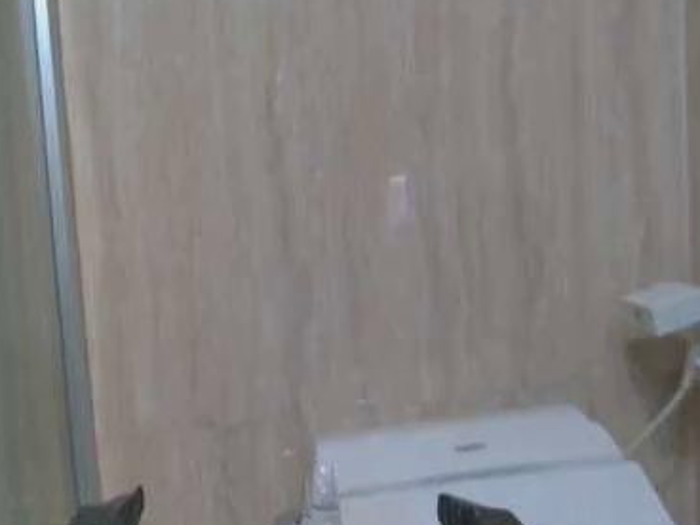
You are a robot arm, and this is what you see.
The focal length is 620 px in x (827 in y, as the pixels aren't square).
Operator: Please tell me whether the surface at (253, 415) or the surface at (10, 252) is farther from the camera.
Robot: The surface at (253, 415), I'd say.
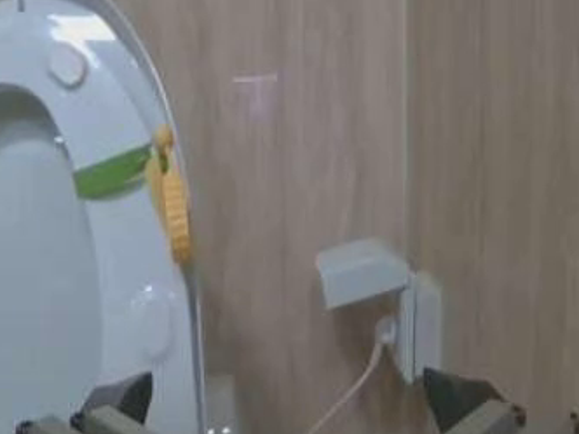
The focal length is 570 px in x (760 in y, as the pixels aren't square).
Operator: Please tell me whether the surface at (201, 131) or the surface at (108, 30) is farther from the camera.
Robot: The surface at (201, 131), I'd say.
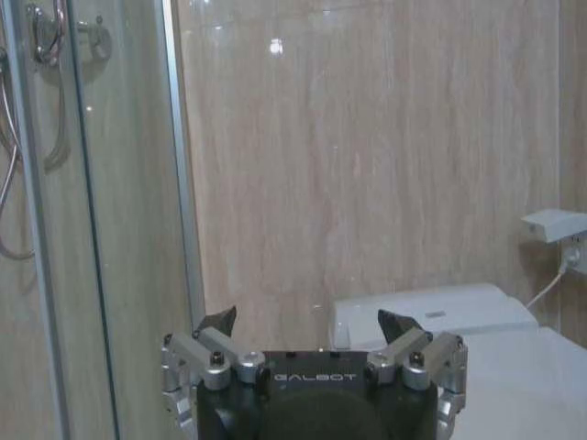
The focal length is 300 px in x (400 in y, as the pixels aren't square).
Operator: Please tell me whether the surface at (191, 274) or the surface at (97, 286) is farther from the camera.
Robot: The surface at (191, 274), I'd say.
